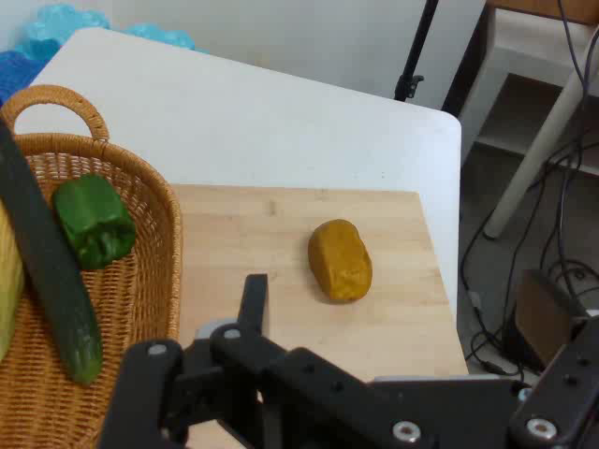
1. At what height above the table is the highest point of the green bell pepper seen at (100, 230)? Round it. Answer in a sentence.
Measured up from the table, the highest point of the green bell pepper seen at (100, 230) is at 0.08 m.
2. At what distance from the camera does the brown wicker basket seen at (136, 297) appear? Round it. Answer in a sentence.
The range from the camera to the brown wicker basket seen at (136, 297) is 0.56 m.
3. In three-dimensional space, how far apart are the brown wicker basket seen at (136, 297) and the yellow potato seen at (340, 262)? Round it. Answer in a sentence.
The actual distance between the brown wicker basket seen at (136, 297) and the yellow potato seen at (340, 262) is close to 0.21 m.
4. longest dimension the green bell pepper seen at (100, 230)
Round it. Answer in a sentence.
The longest visible dimension of the green bell pepper seen at (100, 230) is 0.09 m.
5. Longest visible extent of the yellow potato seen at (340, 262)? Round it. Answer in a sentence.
The longest visible dimension of the yellow potato seen at (340, 262) is 0.09 m.
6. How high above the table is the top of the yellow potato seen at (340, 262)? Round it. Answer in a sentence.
Measured up from the table, the highest point of the yellow potato seen at (340, 262) is at 0.06 m.
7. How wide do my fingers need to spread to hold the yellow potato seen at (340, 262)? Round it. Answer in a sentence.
The yellow potato seen at (340, 262) is approximately 0.06 m in width.
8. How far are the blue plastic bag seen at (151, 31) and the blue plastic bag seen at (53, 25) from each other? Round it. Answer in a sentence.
The distance of the blue plastic bag seen at (151, 31) from the blue plastic bag seen at (53, 25) is about 0.16 m.
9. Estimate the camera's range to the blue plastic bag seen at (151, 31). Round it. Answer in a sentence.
The estimated depth of the blue plastic bag seen at (151, 31) from the camera is 0.99 m.
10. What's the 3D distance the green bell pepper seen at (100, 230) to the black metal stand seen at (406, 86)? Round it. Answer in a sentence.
Taking depth into account, the green bell pepper seen at (100, 230) and the black metal stand seen at (406, 86) are 0.66 m apart.
